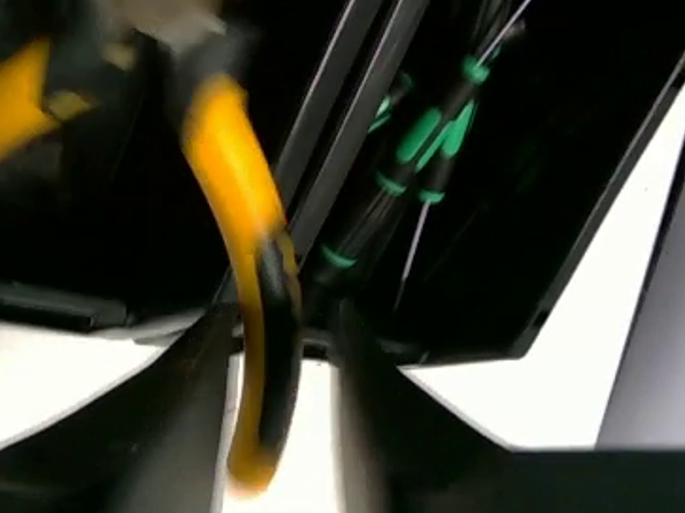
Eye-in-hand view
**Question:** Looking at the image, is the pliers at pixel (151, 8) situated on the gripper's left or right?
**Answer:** left

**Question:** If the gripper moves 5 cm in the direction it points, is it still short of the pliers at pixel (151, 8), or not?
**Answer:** nope

